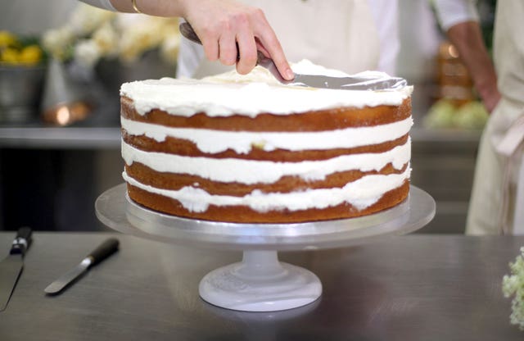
The segment joining the layer cake at <265, 147> and the offset spatula at <315, 78> has a length of 131mm.
The segment joining the spot at <243, 151> and the spot at <131, 171> has a length of 137mm.
The segment joining the spot at <507, 77> and the spot at <324, 205> has a length of 480mm.
The distance from the camera to the offset spatula at <315, 78> comes out to 1040mm.
Relative to the camera, the spot at <324, 205> sits at a depth of 956mm.
The camera is separated from the layer cake by 939mm.
The z-distance from the camera to the spot at <131, 171> is 1026mm.
